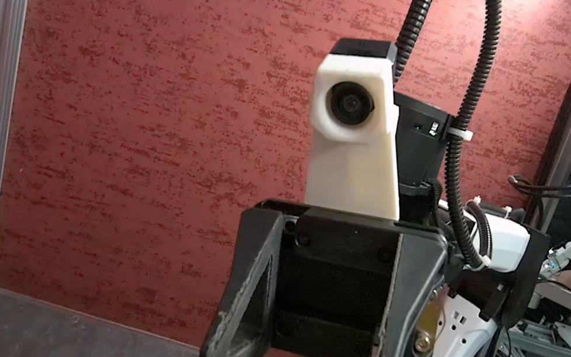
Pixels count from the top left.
Am I right that point (248,277) is closer to the camera than point (513,195), or not? Write 1 for yes and 0 for no. 1
I need to know: is point (158,51) over 30cm from the camera? Write 1 for yes and 0 for no. 1
what is distance of point (136,26) to the camera Approximately 72.6cm
Give me the range from the camera to point (423,65). Approximately 69.0cm
From the viewpoint of this shot, is point (9,88) under 200cm away? Write 1 for yes and 0 for no. 1
Give me the range from the camera to point (177,192). Approximately 79.0cm
Distance of point (423,65) relative to point (513,195)? Approximately 29.3cm
